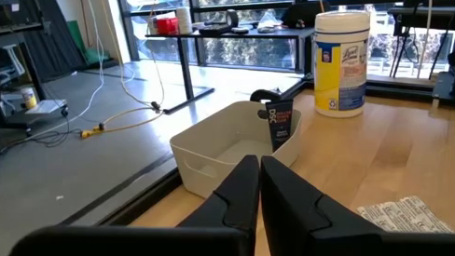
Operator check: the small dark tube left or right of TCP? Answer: right
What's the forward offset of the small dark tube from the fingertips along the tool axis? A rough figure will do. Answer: 367 millimetres
